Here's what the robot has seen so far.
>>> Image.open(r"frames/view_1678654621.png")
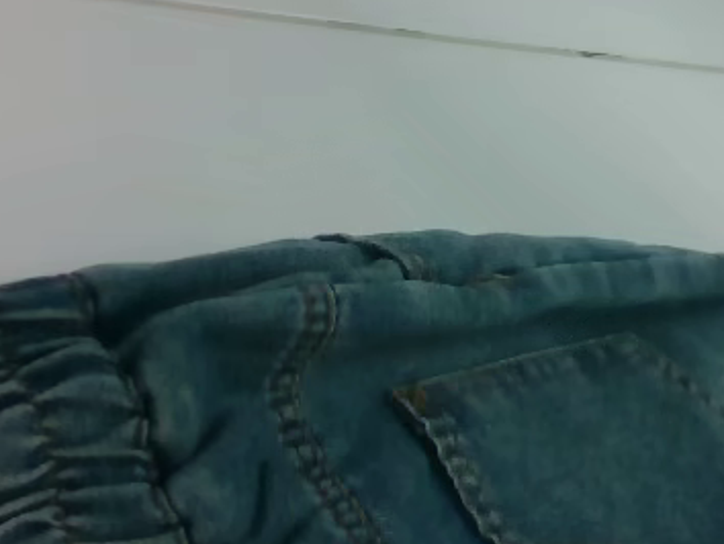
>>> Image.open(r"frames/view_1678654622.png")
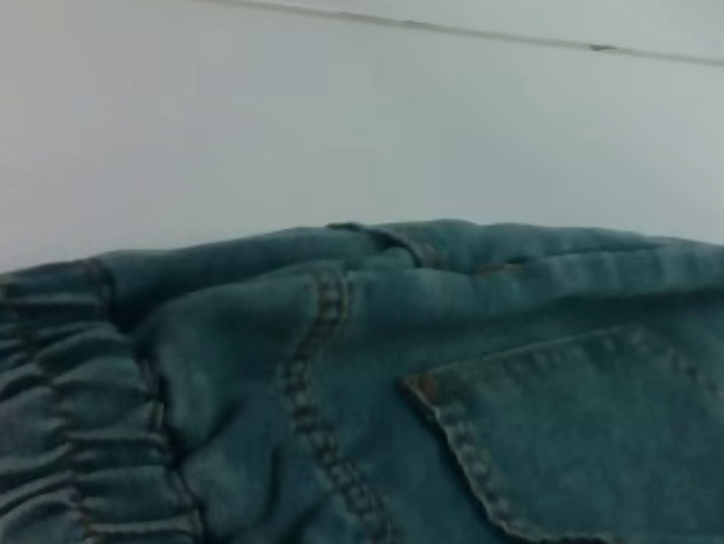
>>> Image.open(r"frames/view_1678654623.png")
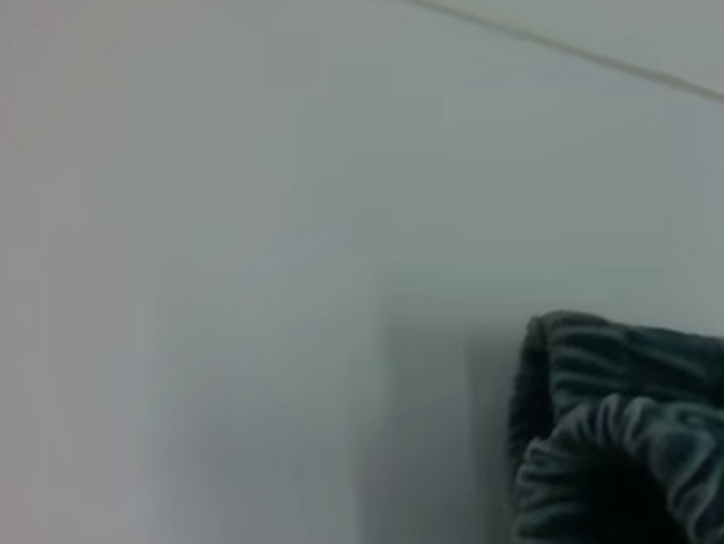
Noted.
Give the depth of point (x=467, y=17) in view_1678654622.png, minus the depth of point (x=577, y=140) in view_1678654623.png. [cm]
19.3
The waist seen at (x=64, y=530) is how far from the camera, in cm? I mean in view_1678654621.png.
24.9
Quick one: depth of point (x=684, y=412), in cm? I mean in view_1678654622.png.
38.0
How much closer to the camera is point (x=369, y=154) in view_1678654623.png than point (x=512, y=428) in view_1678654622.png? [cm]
4.5
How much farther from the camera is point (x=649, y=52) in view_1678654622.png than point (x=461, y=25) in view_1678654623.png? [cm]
24.9
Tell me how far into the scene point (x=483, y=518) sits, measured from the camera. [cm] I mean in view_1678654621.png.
31.2
